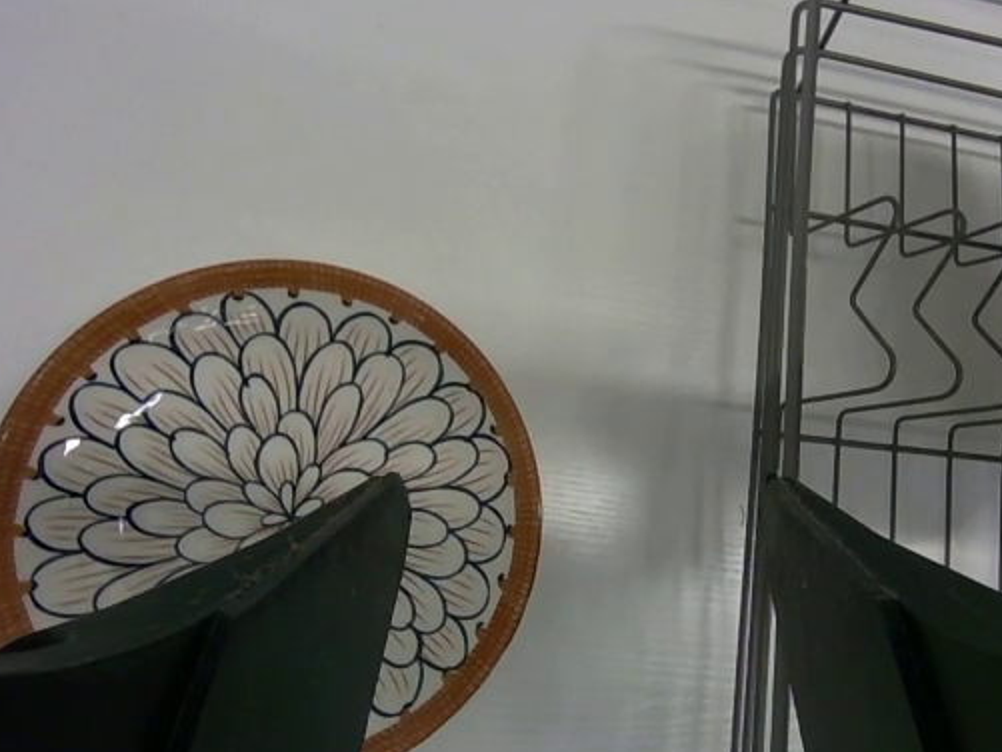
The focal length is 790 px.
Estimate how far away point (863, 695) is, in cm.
9.3
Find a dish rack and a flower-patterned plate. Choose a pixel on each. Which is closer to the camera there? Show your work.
Dish rack: at (921, 211), depth ≈ 41.9 cm
Flower-patterned plate: at (237, 395), depth ≈ 32.7 cm
Depths: 32.7 < 41.9
Answer: flower-patterned plate
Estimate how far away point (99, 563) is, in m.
0.303
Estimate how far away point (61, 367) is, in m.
0.299
